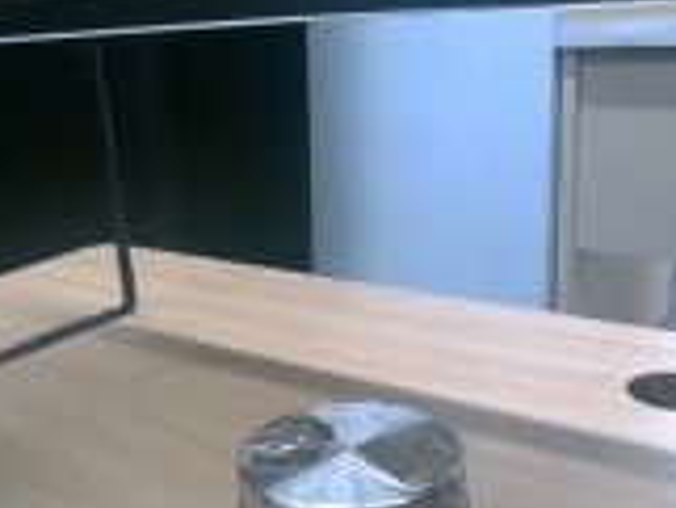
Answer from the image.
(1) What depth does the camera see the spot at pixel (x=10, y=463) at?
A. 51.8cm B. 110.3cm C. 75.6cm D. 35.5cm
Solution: A
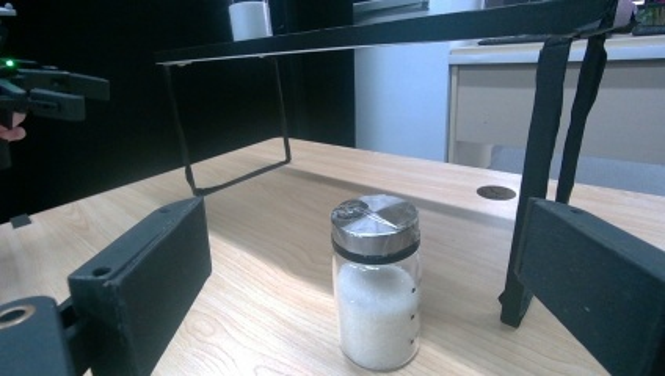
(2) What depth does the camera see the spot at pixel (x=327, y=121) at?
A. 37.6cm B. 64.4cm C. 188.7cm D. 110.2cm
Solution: C
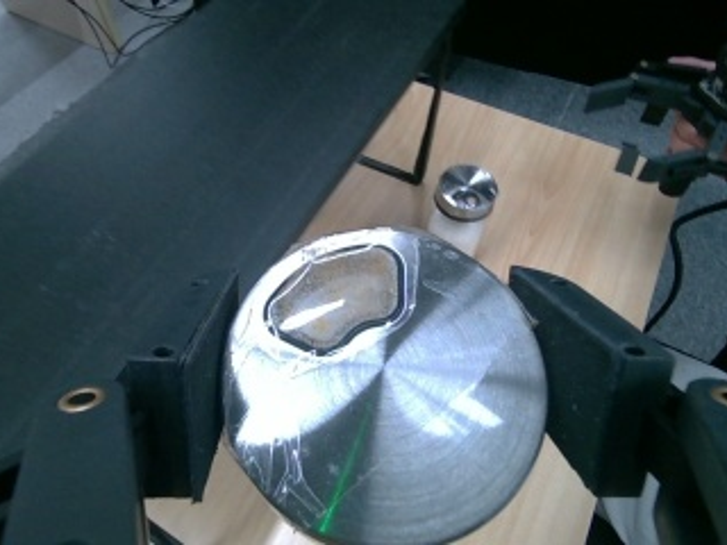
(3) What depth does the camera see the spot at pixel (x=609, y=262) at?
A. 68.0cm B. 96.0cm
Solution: A
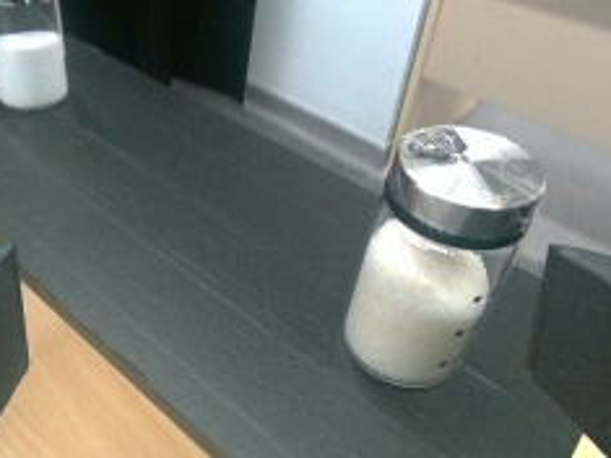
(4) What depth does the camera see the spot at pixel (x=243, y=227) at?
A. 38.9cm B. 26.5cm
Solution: A
